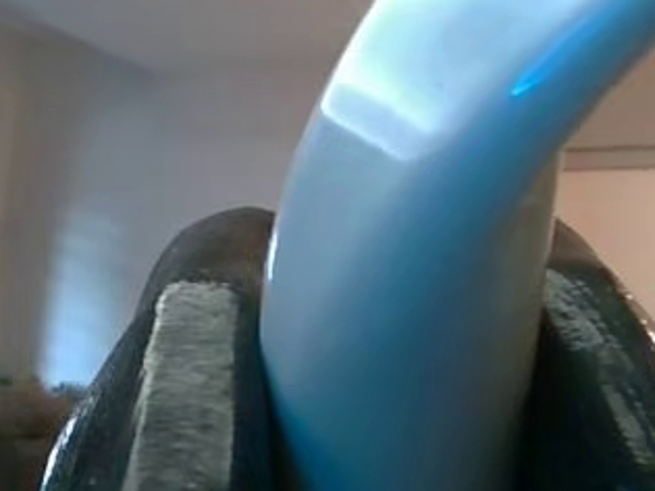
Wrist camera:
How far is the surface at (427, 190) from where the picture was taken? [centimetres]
Its depth is about 5.6 cm.

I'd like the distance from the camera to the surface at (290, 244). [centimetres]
It's 6.3 cm away.

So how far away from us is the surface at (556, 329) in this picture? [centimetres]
Approximately 6.7 cm.

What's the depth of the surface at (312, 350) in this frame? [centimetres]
6.1 cm.

